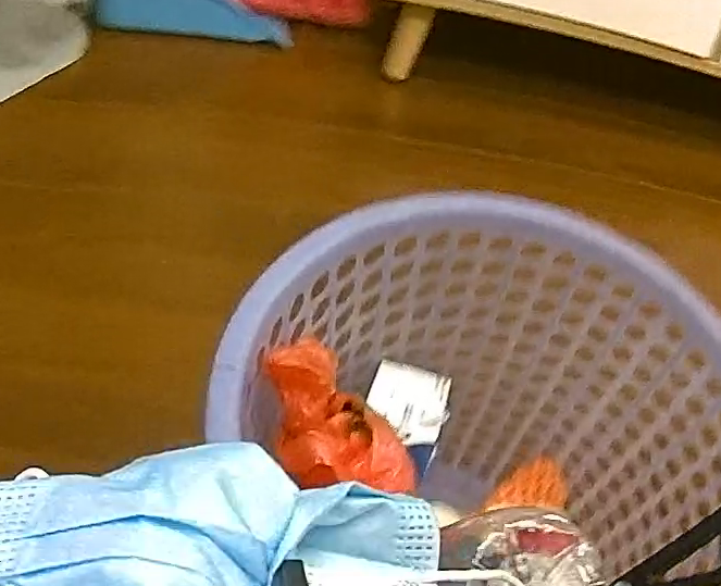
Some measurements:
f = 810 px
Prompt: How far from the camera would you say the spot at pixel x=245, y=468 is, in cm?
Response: 13.7 centimeters or so.

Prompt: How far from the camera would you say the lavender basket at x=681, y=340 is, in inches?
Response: The lavender basket at x=681, y=340 sits about 14.7 inches away.

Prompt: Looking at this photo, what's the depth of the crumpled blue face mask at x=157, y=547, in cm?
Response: Somewhere near 12.1 centimeters.

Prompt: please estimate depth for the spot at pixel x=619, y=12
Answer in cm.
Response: Roughly 80.5 centimeters from the viewpoint.

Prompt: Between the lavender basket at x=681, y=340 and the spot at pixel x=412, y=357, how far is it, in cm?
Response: About 13.6 centimeters, straight-line.

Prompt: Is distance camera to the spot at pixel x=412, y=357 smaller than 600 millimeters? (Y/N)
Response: Y

